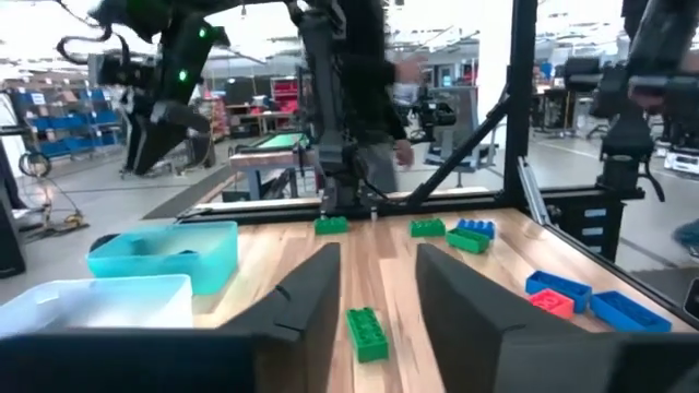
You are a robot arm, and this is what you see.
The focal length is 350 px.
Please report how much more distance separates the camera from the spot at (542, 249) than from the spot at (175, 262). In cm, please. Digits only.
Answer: 9.0
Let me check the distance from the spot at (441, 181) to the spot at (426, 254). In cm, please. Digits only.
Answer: 67.0
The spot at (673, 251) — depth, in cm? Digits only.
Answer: 238.4
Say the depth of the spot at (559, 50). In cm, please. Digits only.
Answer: 401.7
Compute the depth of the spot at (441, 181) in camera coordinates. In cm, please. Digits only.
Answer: 74.4
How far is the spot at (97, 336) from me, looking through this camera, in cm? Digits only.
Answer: 3.6
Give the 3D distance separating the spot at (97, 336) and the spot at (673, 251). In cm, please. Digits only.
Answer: 324.5
